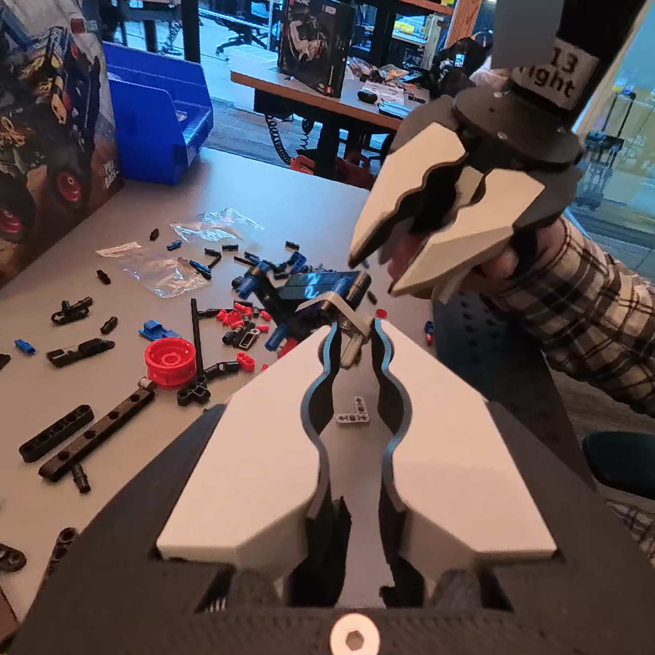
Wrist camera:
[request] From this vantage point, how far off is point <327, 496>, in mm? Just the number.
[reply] 79
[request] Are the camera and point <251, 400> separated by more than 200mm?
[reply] No
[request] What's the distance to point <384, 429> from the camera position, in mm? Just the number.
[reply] 269
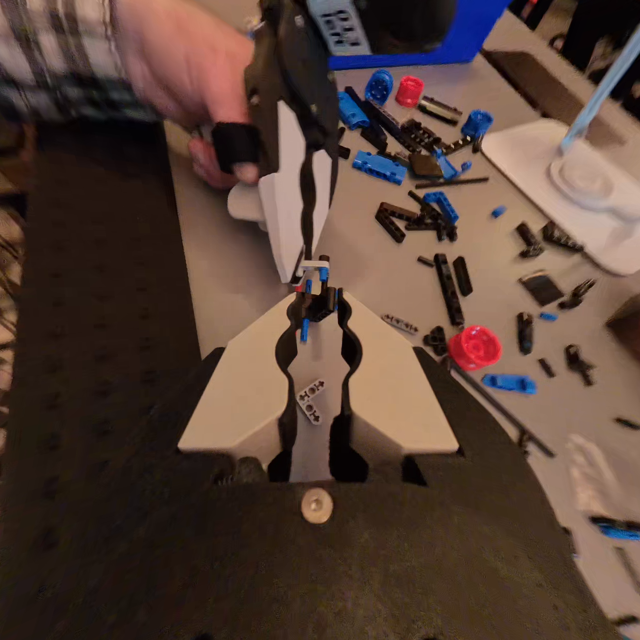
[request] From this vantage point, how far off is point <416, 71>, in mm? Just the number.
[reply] 394
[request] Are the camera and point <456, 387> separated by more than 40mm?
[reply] Yes
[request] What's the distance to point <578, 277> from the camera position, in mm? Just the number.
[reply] 265
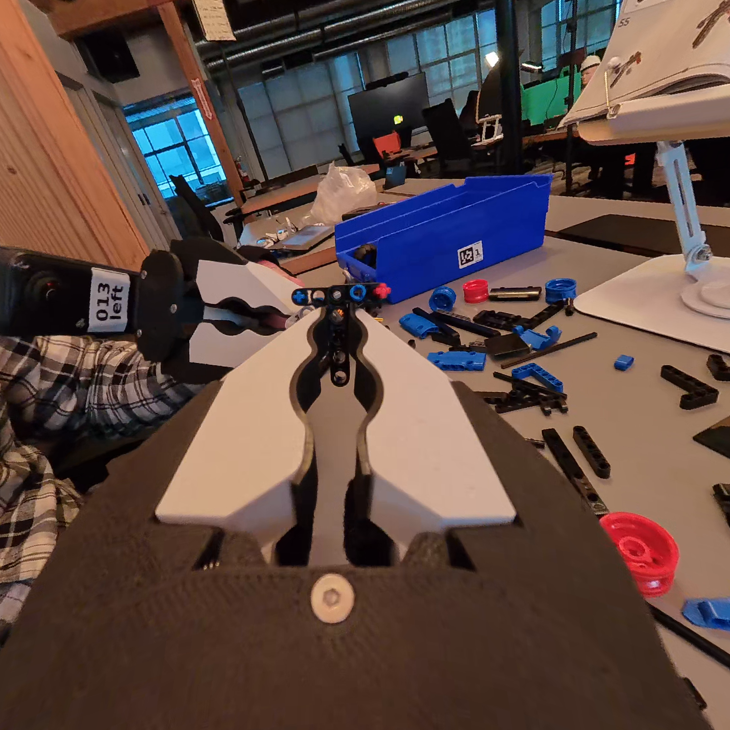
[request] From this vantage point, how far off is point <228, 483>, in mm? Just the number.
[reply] 68
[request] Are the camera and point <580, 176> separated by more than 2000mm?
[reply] Yes
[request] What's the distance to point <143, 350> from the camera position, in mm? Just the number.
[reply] 229
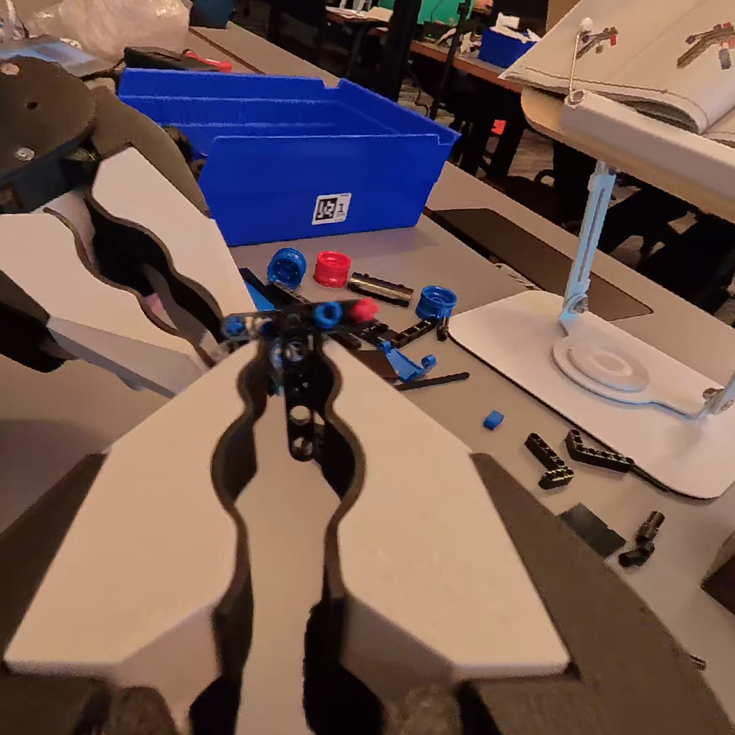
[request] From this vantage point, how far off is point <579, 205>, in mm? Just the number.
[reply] 2482
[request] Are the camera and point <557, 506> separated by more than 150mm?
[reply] Yes
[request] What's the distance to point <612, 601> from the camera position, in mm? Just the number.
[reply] 74
